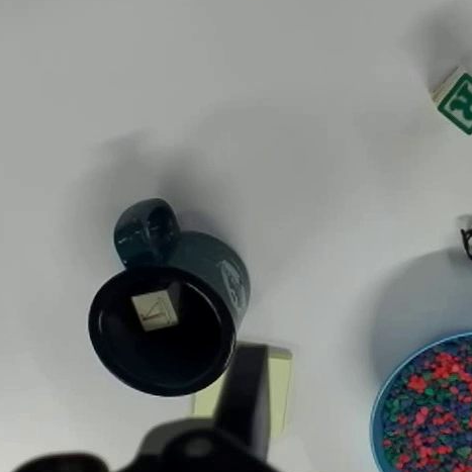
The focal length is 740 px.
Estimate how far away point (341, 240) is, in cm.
59.0
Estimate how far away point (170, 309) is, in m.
0.572
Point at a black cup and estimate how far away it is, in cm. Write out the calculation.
Pixel: (163, 337)
Endpoints: (143, 391), (193, 231)
Apparent size = √((193 − 143)² + (391 − 231)²) = 168 px
Actual size ≈ 12.5 cm
Distance = focal length × actual size ÷ apparent size = 740 × 12.5 ÷ 168 = 55.1 cm
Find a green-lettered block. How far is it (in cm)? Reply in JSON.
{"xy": [464, 99], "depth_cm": 48.6}
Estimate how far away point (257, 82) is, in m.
0.547
